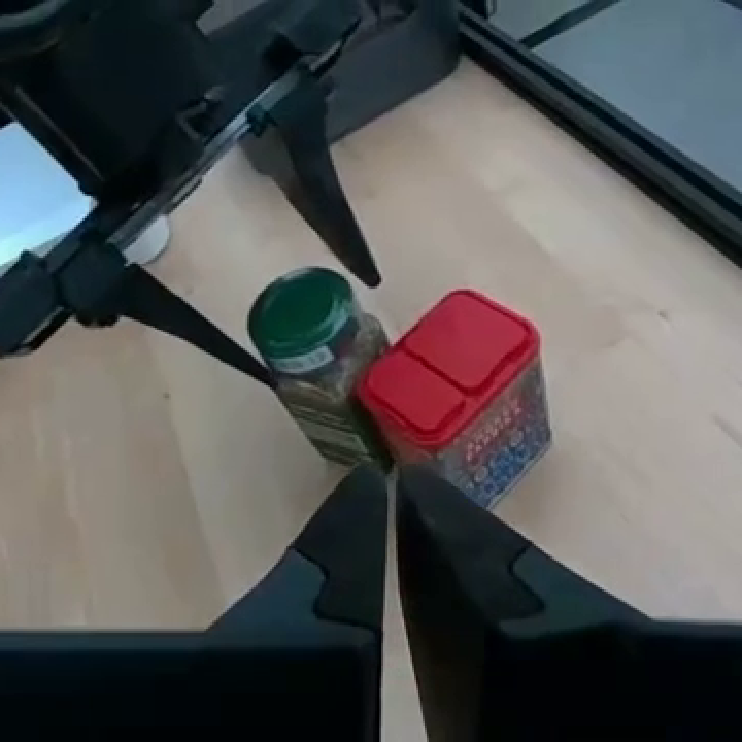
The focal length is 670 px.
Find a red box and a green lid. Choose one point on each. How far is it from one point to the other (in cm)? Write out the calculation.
Red box: pixel (454, 400), depth ≈ 24.5 cm
Green lid: pixel (304, 306), depth ≈ 26.0 cm
Gap across the image ≈ 6.6 cm
Depth gap = 26.0 - 24.5 = 1.5 cm
Total distance = sqrt(gap across the image^2 + depth gap^2) = sqrt(6.6^2 + 1.5^2) = 6.8 cm
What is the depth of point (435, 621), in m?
0.077
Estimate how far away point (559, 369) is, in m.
0.328
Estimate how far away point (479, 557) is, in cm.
7.2
